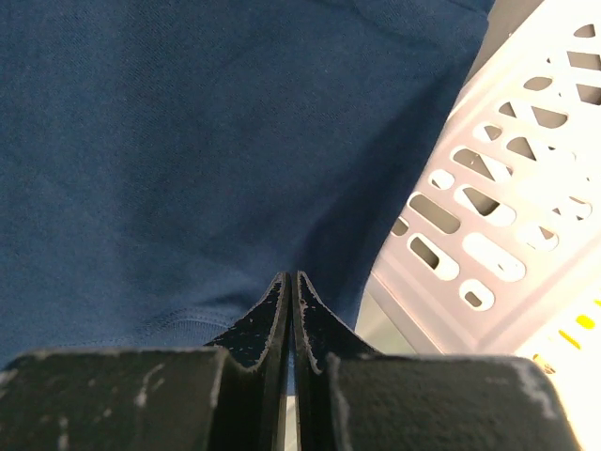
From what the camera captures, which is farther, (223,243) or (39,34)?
(223,243)

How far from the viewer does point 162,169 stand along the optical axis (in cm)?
12.3

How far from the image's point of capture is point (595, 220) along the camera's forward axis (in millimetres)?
95

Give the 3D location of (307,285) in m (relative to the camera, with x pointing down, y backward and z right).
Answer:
(0.019, -0.125, 0.002)

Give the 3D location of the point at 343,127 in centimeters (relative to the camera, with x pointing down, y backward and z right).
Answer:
(-3.8, -13.8, 1.6)

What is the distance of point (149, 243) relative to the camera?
0.135 m

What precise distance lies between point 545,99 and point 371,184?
0.222 ft

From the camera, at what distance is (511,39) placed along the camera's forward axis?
0.147 metres

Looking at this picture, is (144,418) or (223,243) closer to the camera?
(144,418)

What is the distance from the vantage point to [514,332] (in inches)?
3.86

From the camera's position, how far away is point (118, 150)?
0.116 meters

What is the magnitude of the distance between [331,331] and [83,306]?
102mm

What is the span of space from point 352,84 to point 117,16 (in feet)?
0.250

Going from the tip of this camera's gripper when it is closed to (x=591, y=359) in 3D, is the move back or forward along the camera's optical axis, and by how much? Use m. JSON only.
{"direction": "forward", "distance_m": 0.060}

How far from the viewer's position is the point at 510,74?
5.75 inches

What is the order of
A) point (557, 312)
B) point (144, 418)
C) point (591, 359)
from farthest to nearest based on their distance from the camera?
point (591, 359)
point (557, 312)
point (144, 418)

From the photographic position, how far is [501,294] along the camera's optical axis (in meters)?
0.105

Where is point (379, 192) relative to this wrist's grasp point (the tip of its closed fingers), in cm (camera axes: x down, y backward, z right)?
(-3.5, -0.3, 3.6)

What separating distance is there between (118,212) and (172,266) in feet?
0.095

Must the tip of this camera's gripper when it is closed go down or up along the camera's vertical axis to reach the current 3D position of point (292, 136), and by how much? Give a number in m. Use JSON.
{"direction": "up", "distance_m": 0.053}

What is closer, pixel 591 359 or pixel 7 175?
pixel 7 175

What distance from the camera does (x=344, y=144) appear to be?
0.141 metres

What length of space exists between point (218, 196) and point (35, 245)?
0.062 metres

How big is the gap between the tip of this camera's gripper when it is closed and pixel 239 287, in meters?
0.024

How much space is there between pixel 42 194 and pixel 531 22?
0.190m

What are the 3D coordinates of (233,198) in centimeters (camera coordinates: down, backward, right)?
(-1.1, -13.7, -2.5)

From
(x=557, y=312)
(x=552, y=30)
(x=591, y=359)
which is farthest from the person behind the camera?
(x=591, y=359)
